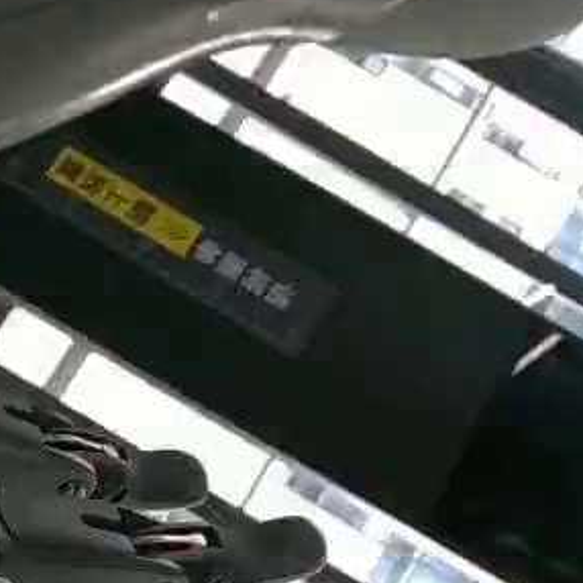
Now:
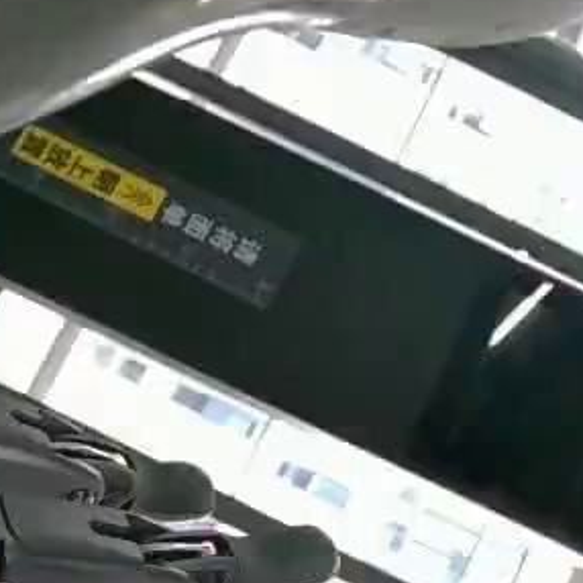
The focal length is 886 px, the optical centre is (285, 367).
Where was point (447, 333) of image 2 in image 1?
[476, 397]
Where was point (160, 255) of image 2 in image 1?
[189, 293]
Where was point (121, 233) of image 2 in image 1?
[151, 267]
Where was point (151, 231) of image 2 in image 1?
[183, 267]
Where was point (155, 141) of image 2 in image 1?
[194, 174]
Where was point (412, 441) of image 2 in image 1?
[438, 515]
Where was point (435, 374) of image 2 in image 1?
[463, 437]
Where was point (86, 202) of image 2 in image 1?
[118, 233]
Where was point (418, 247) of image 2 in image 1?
[456, 304]
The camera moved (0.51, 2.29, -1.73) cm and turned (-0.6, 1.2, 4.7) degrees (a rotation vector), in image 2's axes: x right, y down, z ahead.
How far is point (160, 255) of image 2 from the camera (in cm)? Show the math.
In image 1: (189, 293)
Lens distortion: small
Without the rotation = (189, 293) rotated by (0.6, -1.2, -4.7) degrees = (164, 292)
Disparity in y = 292 - 255 = 37 px
Pixels from centre = 292 - 367 = -75 px
Depth = (focal length * move down - pixels from centre * move ahead) / disparity = (886 * 2.29 - (-75) * (-1.73)) / 37 = (2028.94 - 129.75) / 37 = 1899.19 / 37 = 51.3 cm
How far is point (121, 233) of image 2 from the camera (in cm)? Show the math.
In image 1: (151, 267)
Lens distortion: small
Without the rotation = (151, 267) rotated by (0.6, -1.2, -4.7) degrees = (124, 269)
Disparity in y = 269 - 233 = 36 px
Pixels from centre = 269 - 367 = -98 px
Depth = (focal length * move down - pixels from centre * move ahead) / disparity = (886 * 2.29 - (-98) * (-1.73)) / 36 = (2028.94 - 169.54) / 36 = 1859.4 / 36 = 51.7 cm
